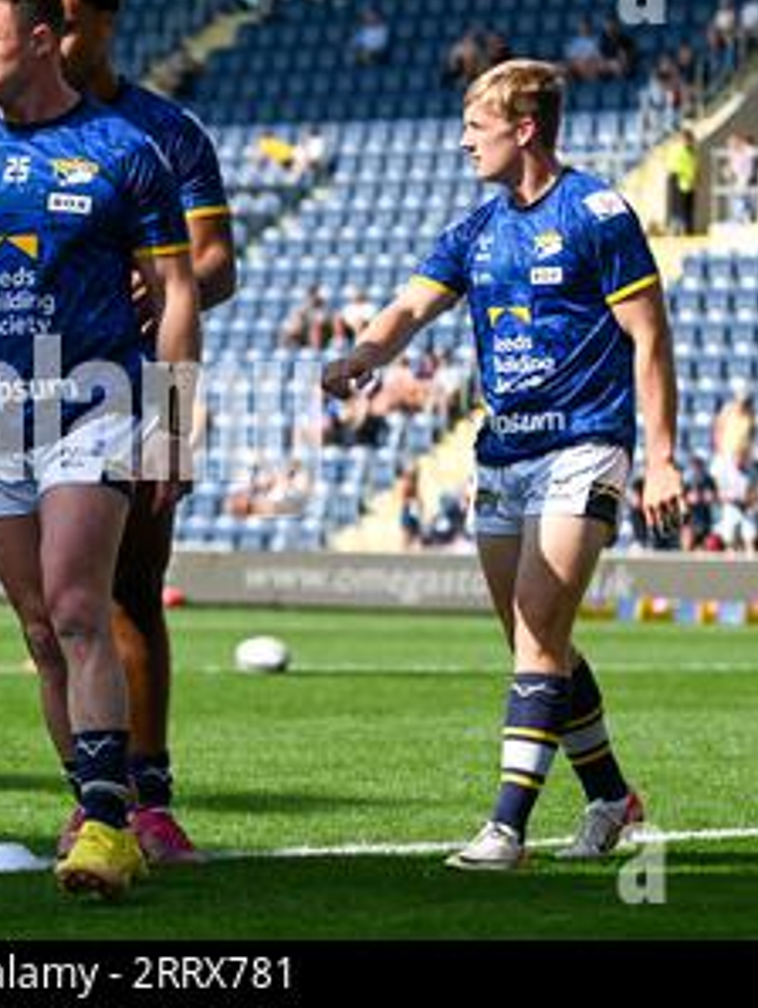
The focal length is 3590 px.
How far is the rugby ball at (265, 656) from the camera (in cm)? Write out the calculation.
Opposite edges: (233, 654), (290, 654)
Real size ≈ 36.7 cm
Size in the image = 290 - 233 = 57 px
Distance from the camera = focal length × real size / size in the image = 3590 × 36.7 / 57 = 2311.5 cm
